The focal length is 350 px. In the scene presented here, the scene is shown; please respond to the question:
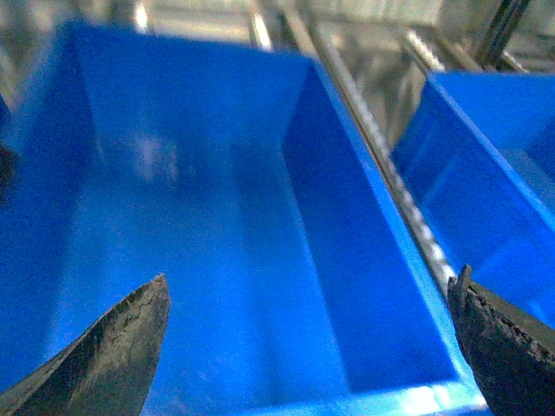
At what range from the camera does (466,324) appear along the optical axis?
9.0 centimetres

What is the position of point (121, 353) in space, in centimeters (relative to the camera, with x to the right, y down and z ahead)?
(-3.5, 3.2, 7.8)

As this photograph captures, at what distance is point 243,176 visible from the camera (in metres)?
0.576

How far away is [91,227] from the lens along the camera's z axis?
453mm

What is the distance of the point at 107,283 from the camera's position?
40.8 centimetres

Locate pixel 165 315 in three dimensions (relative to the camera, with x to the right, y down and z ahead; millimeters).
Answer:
(-33, 30, 100)

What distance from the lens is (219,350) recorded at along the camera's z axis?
0.389m

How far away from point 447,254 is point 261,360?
337 millimetres

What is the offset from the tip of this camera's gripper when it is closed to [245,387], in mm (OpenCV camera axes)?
(-42, 166, 269)

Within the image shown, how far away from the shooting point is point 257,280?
459mm

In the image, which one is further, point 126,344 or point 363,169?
point 363,169

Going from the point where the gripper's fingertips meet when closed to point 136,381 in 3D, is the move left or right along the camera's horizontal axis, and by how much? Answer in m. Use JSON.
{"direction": "left", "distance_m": 0.042}

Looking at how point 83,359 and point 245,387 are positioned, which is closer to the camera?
point 83,359

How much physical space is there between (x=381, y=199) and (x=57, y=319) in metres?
0.367

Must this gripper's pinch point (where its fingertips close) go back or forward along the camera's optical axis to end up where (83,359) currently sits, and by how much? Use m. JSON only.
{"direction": "back", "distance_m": 0.031}

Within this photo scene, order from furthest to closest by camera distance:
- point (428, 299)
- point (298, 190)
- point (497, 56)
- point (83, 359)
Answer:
point (497, 56), point (298, 190), point (428, 299), point (83, 359)

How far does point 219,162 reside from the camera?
23.03 inches

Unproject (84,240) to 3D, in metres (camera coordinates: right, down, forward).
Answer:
(-0.246, 0.036, 0.438)

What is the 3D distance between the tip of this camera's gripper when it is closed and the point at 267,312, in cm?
34.6

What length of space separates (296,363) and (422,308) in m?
0.172

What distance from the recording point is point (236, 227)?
508mm

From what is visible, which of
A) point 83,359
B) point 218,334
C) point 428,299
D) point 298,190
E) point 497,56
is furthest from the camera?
point 497,56

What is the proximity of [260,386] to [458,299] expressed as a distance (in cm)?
33.2

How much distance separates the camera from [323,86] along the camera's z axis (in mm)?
505

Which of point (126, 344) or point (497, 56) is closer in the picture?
point (126, 344)

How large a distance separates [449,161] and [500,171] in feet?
0.324

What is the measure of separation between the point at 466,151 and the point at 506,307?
1.543 ft
